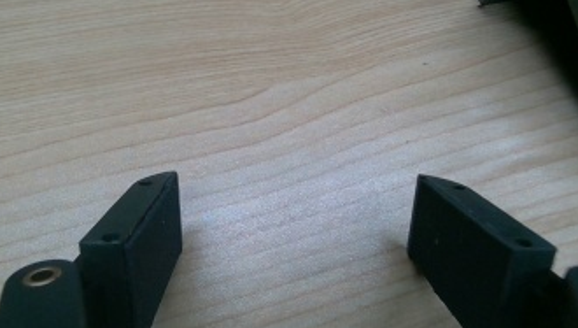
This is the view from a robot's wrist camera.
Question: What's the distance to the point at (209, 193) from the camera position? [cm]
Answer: 11.4 cm.

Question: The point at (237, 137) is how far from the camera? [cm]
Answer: 12.5 cm.

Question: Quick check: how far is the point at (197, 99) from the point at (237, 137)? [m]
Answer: 0.022 m.

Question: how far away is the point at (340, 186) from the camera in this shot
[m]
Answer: 0.119 m.

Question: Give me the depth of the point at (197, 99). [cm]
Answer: 13.3 cm.

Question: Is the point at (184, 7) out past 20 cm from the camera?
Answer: No.

